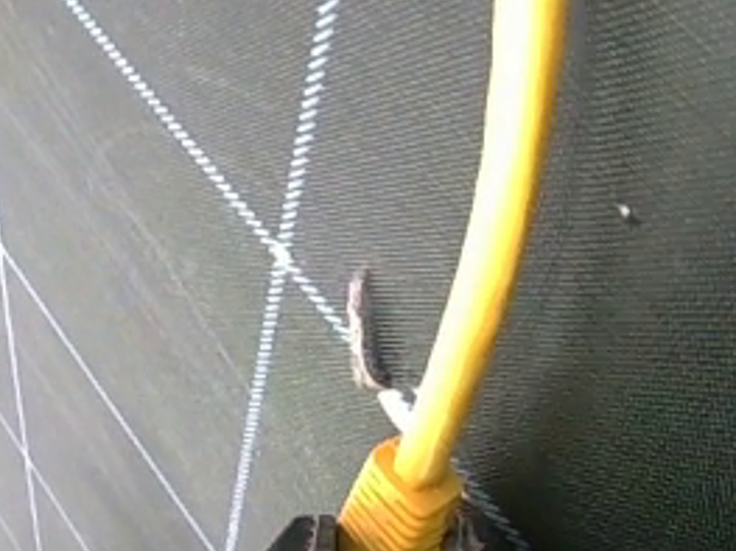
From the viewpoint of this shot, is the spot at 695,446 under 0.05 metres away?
no
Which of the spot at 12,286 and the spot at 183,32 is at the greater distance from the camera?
the spot at 12,286
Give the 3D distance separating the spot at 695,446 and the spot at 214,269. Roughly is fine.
approximately 0.10 metres
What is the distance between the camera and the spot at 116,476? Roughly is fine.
approximately 0.28 metres
